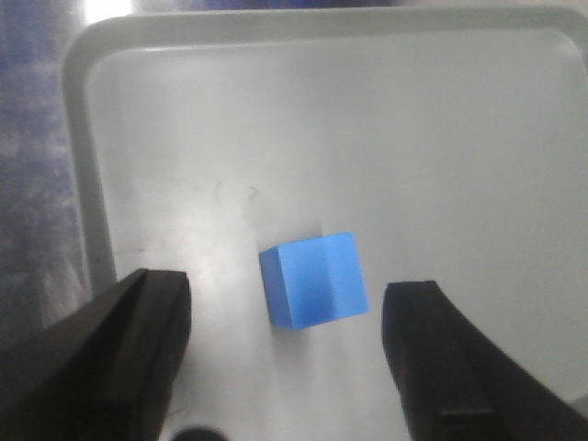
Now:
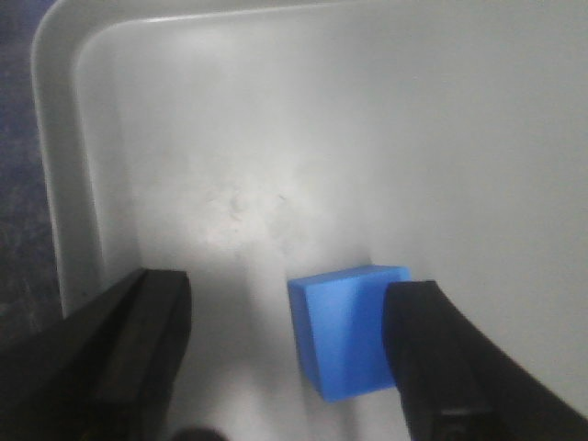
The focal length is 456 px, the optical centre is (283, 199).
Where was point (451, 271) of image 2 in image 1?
[384, 245]
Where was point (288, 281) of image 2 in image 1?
[261, 252]
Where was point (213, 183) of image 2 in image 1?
[199, 176]
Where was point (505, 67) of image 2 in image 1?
[417, 95]
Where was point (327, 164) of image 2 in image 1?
[288, 163]
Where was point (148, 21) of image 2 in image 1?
[145, 50]
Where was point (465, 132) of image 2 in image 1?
[390, 142]
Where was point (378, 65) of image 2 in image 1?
[324, 90]
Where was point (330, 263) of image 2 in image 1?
[292, 238]
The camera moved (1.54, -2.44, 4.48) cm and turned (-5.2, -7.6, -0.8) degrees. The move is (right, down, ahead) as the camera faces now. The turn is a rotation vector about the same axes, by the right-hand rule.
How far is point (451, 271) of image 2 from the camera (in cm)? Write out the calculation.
Match in image 1: (384, 245)
Lens distortion: small
With the camera's turn undone = (384, 245) rotated by (5.2, 7.6, 0.8) degrees = (449, 206)
Disparity in y = 206 - 271 = -65 px
Pixels from centre = 206 - 199 = 7 px
Depth = (focal length * move down - pixels from centre * move ahead) / disparity = (456 * (-2.44) - 7 * 4.48) / (-65) = (-1112.64 - 31.36) / (-65) = -1144 / (-65) = 17.6 cm
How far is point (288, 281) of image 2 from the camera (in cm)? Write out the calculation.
Match in image 1: (261, 252)
Lens distortion: small
With the camera's turn undone = (261, 252) rotated by (5.2, 7.6, 0.8) degrees = (321, 211)
Disparity in y = 211 - 281 = -70 px
Pixels from centre = 211 - 199 = 12 px
Depth = (focal length * move down - pixels from centre * move ahead) / disparity = (456 * (-2.44) - 12 * 4.48) / (-70) = (-1112.64 - 53.76) / (-70) = -1166.4 / (-70) = 16.7 cm
